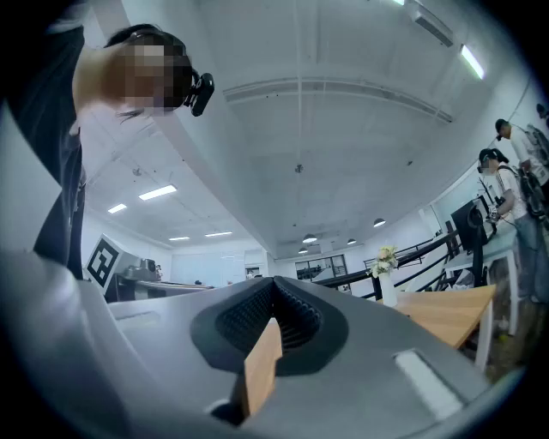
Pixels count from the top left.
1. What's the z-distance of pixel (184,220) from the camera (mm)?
It's 4170 millimetres away.
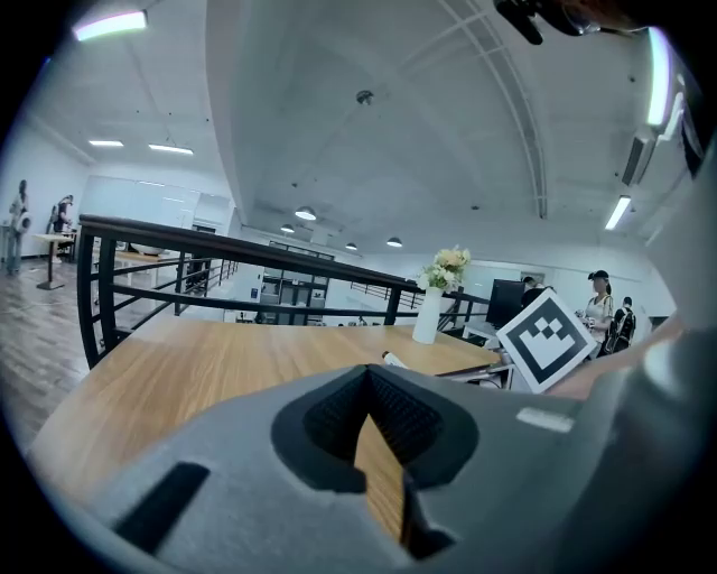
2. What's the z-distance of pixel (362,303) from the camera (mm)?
It's 7394 millimetres away.
